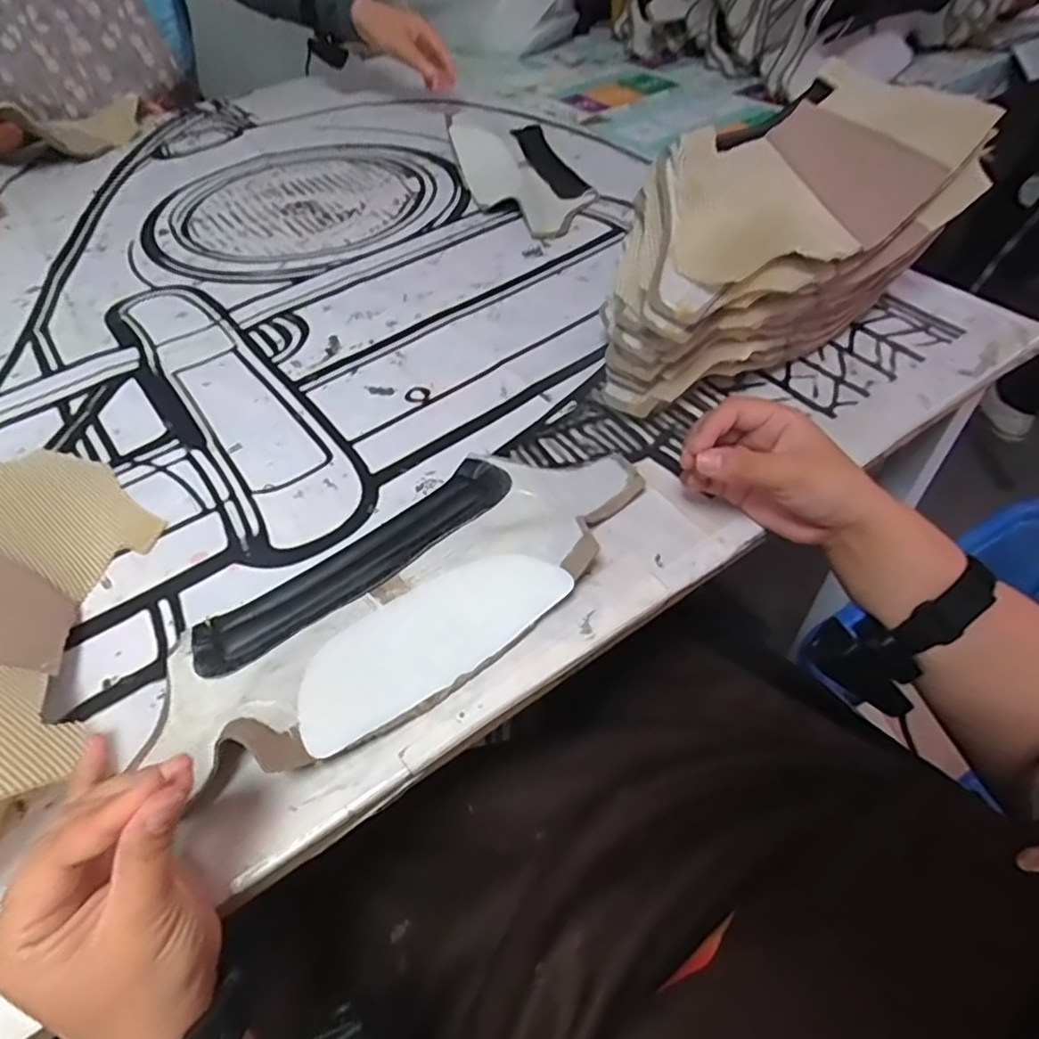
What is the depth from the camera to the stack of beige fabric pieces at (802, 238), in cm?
50.4
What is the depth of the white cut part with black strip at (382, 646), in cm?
40.5
